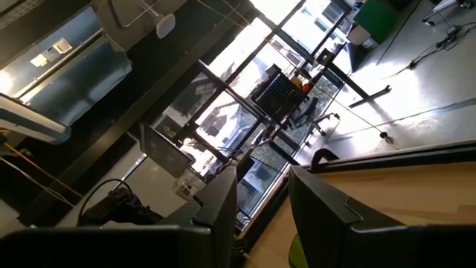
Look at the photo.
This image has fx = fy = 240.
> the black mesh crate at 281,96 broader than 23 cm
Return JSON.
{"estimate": true}
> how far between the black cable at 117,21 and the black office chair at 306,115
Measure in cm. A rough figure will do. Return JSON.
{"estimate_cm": 287}
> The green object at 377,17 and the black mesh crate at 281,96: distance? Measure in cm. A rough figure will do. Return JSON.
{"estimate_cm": 291}
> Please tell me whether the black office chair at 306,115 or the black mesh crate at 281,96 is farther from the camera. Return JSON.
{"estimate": "black office chair"}
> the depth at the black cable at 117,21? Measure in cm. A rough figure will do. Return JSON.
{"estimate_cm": 293}
